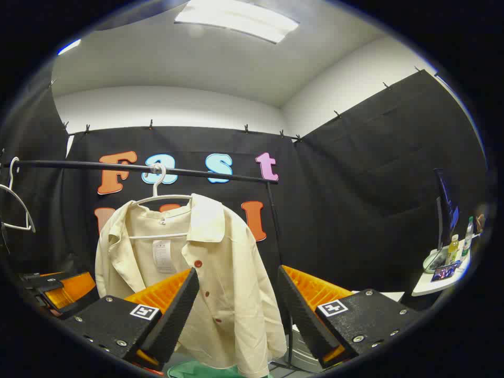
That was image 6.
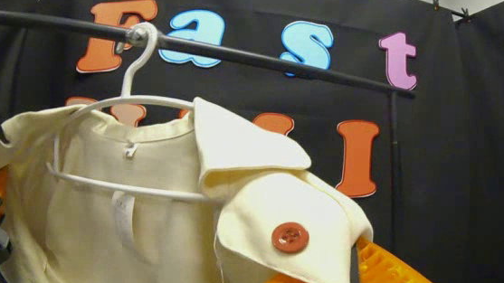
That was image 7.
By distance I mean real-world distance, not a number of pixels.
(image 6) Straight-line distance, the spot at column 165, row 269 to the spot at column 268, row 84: 3.00 m.
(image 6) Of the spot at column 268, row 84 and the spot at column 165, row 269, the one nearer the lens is the spot at column 165, row 269.
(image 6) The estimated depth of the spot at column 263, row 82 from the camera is 2.24 m.
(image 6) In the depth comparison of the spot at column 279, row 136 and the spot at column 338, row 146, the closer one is the spot at column 338, row 146.
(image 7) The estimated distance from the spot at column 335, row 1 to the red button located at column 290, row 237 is 1.23 m.
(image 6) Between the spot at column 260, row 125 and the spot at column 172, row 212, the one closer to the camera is the spot at column 172, row 212.
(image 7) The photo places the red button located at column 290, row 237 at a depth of 0.12 m.
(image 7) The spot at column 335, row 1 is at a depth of 1.06 m.
